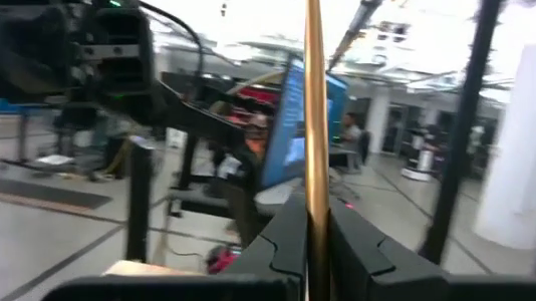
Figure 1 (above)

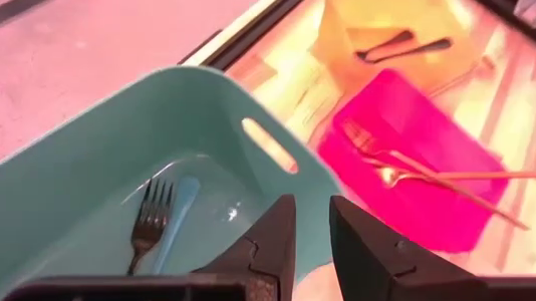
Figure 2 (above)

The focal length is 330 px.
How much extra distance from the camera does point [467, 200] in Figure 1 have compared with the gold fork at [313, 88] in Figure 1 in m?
5.04 m.

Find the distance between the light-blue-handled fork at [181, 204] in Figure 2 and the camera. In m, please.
0.32 m.

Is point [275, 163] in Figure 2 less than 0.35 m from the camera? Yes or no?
Yes.

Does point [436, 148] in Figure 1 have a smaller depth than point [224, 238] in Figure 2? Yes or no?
No.

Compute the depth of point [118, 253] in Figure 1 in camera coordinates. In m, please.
2.58 m.

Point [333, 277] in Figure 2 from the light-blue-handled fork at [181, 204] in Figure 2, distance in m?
0.17 m.

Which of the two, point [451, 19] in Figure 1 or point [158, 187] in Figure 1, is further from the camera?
Point [451, 19] in Figure 1.

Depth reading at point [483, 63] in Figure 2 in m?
0.50 m.

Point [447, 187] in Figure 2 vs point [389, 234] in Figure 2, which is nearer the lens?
Point [389, 234] in Figure 2.

